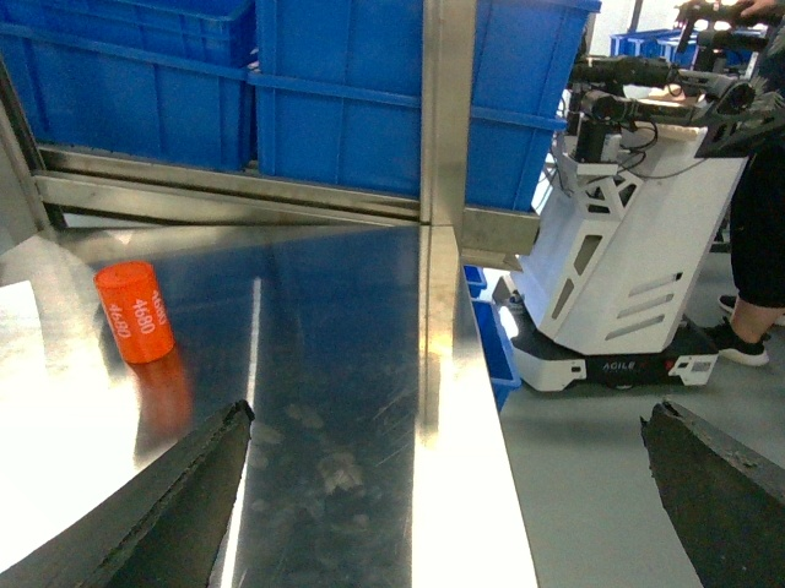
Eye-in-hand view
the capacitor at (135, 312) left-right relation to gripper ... Left.
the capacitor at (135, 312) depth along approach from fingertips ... 28.4 cm.
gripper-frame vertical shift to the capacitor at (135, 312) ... Down by 14.9 cm.
